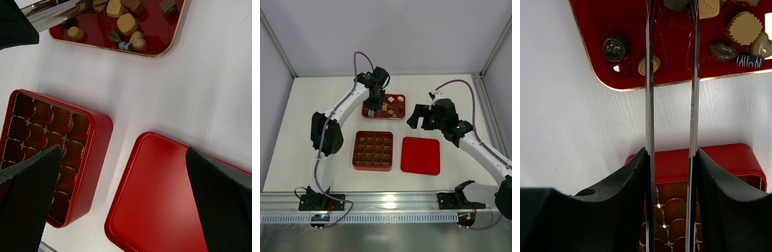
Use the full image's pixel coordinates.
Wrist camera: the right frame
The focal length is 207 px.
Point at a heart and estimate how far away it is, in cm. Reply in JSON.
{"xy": [763, 46], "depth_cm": 20.5}
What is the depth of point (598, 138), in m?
0.281
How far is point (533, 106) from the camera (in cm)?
25.9
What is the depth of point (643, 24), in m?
0.210
